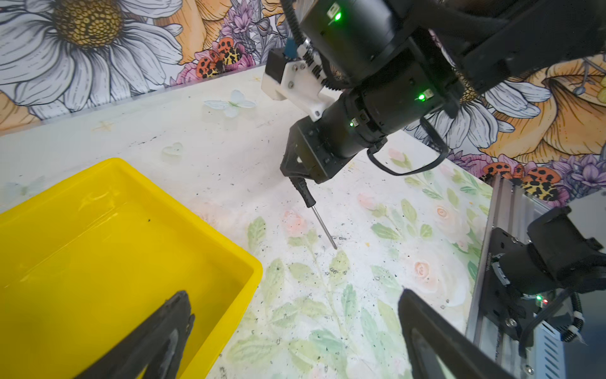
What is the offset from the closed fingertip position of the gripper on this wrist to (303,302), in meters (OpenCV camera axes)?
(0.010, 0.098, 0.190)

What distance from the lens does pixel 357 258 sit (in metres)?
0.338

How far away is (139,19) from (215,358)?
0.557m

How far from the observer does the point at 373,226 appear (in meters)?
0.383

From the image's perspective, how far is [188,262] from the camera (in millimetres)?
280

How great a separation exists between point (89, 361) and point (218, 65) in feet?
2.045

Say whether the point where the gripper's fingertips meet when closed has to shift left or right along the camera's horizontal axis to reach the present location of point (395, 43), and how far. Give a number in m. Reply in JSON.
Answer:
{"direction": "right", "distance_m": 0.069}

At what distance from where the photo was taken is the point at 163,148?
0.393 m

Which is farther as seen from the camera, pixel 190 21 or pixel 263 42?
pixel 263 42

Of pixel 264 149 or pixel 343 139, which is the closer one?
pixel 343 139

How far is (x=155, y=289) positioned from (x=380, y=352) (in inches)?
11.26

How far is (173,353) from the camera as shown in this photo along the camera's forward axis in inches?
3.23

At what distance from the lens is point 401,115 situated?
0.582ft

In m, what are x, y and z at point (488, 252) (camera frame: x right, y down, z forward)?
(0.363, 0.123, 0.401)

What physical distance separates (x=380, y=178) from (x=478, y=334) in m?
0.277

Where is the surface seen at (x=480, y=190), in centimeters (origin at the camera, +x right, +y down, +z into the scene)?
(44.7, 1.8, 51.5)

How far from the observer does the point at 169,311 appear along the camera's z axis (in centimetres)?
7.9

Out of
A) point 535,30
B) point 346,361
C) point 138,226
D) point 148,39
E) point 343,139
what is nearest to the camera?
point 535,30

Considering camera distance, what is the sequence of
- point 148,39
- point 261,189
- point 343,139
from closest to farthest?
point 343,139 → point 261,189 → point 148,39

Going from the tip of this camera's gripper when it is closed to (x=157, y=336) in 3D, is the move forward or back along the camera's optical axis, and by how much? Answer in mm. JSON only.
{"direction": "back", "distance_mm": 22}

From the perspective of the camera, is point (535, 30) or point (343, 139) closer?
point (535, 30)

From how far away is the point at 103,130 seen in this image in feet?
1.282

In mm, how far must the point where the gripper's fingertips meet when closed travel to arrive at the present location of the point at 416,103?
161

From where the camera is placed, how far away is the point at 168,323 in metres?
0.078

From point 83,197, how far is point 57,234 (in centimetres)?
4.6

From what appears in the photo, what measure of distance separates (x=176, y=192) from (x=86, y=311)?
0.166m

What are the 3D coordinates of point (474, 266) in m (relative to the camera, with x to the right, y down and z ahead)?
(0.316, 0.138, 0.377)
